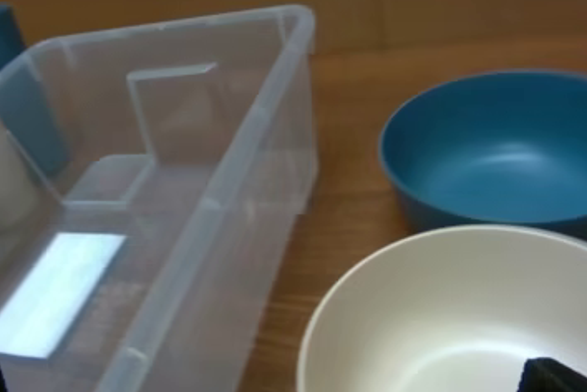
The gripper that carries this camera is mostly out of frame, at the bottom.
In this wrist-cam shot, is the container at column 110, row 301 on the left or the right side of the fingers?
left
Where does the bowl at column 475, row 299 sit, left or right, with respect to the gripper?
right
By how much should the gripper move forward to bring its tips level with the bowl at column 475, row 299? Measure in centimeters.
about 17.4 cm
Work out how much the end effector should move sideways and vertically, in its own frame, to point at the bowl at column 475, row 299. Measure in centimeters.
right: 12.1 cm / down: 10.6 cm
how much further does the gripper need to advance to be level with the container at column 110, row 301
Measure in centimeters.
about 26.1 cm
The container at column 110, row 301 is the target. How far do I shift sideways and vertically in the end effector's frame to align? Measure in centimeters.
left: 11.0 cm / down: 17.1 cm
